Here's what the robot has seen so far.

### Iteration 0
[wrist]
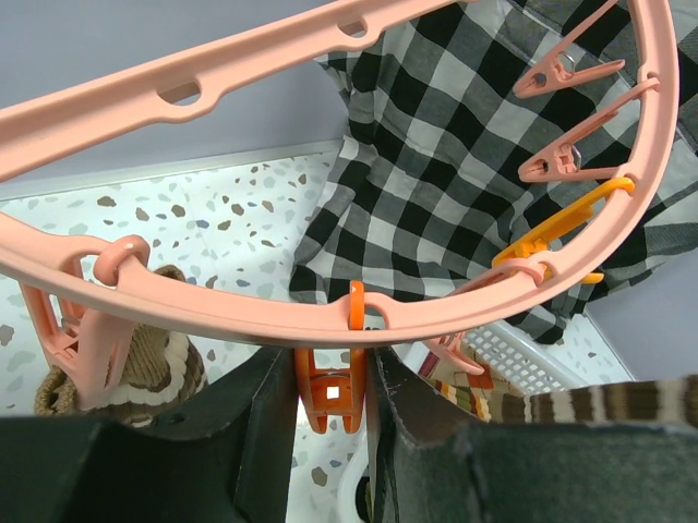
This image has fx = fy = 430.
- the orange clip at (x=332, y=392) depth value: 136 mm
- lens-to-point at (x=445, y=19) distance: 412 mm
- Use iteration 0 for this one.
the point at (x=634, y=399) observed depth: 161 mm
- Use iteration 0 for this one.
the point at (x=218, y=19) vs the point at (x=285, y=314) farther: the point at (x=218, y=19)

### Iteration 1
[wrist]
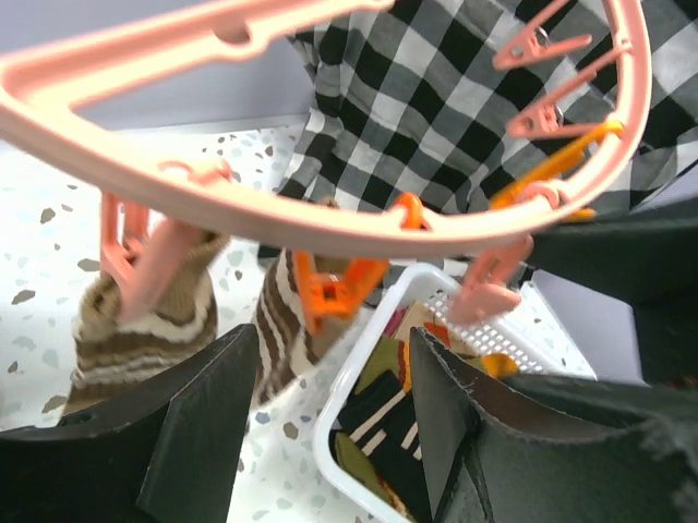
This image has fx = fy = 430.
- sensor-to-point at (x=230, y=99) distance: 588 mm
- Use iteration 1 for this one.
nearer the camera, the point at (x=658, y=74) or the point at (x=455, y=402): the point at (x=455, y=402)

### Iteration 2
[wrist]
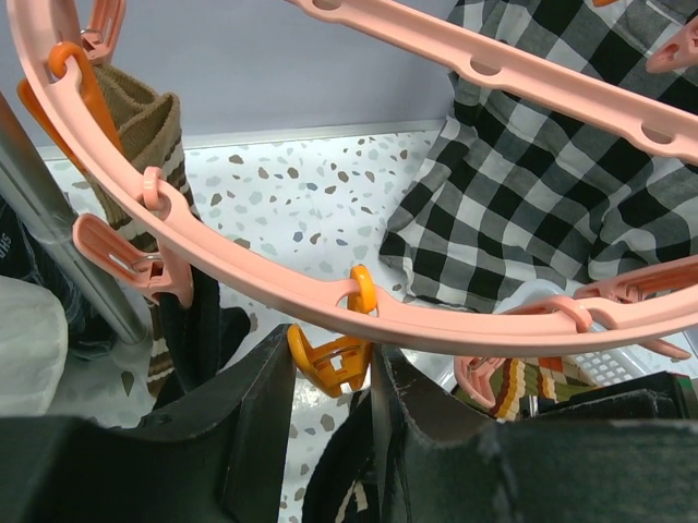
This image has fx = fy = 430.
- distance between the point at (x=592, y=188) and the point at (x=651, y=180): 89 mm
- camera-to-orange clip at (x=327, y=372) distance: 141 mm
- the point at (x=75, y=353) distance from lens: 365 mm

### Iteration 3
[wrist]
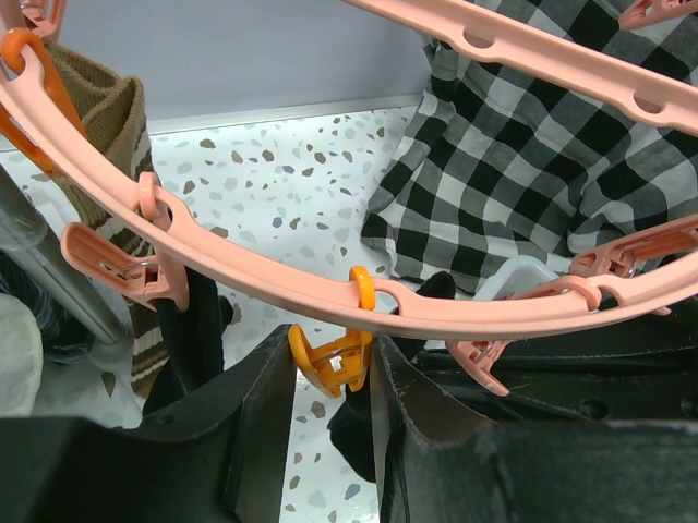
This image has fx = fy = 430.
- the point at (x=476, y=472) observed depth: 34 mm

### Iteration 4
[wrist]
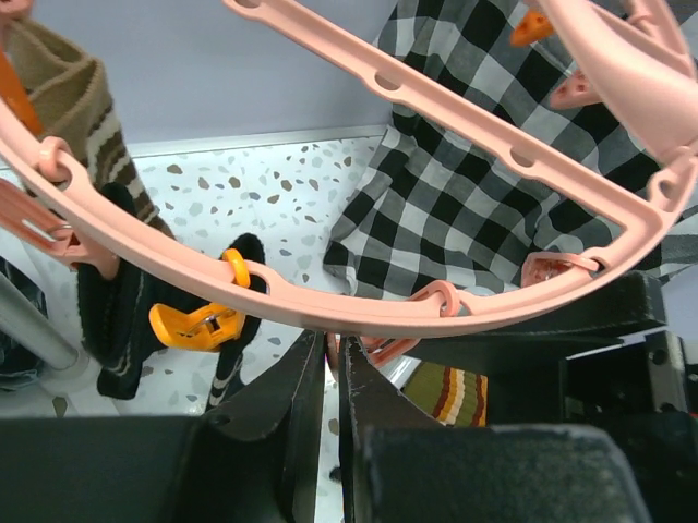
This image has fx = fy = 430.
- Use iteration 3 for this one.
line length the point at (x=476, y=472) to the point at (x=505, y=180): 619 mm
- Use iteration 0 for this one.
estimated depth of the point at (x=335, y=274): 537 mm
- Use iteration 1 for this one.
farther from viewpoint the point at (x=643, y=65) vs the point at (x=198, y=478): the point at (x=643, y=65)
